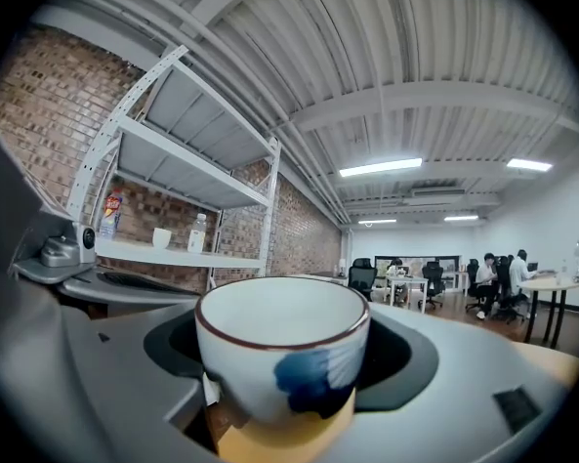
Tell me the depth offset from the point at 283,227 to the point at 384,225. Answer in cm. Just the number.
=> 179
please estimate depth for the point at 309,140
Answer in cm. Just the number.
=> 204
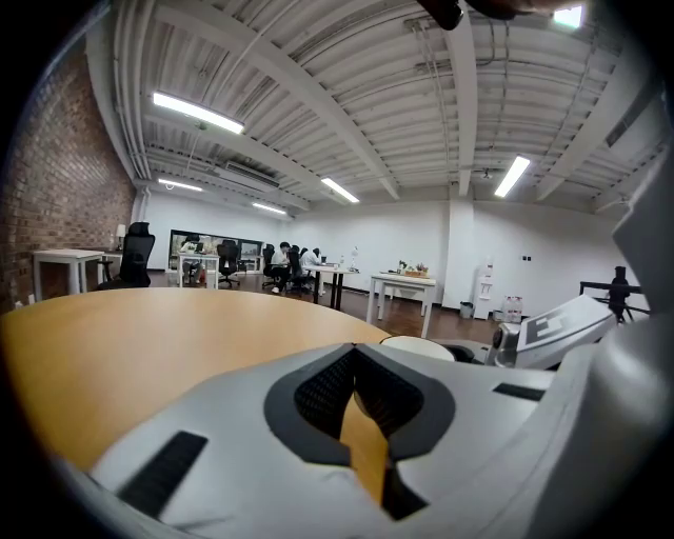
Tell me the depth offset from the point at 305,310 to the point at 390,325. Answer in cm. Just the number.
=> 164
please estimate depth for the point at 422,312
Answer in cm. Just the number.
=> 271
